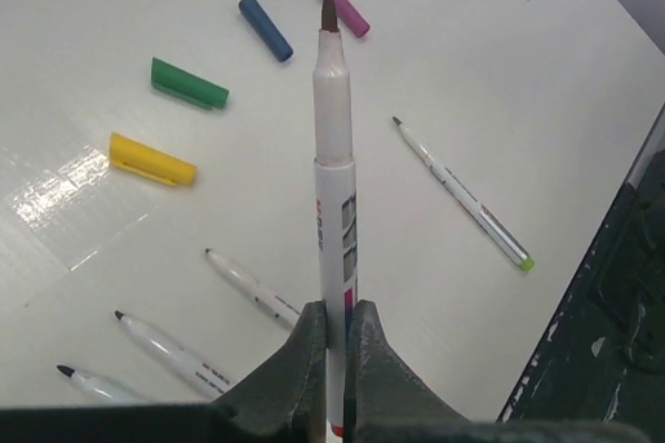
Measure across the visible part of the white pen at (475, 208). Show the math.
Actual size ≈ 13.6 cm
Edge pixels: (392, 120), (531, 268)
Size in the image = sqrt((531 - 392)^2 + (268 - 120)^2) = 203 px
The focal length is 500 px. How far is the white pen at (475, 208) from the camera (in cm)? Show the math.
Distance = focal length * actual size / size in the image = 500 * 13.6 / 203 = 33.5 cm
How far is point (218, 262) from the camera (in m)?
0.25
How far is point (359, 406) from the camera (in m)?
0.08
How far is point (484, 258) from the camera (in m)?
0.33
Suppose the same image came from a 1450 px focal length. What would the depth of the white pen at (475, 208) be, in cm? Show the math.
Distance = focal length * actual size / size in the image = 1450 * 13.6 / 203 = 97.1 cm
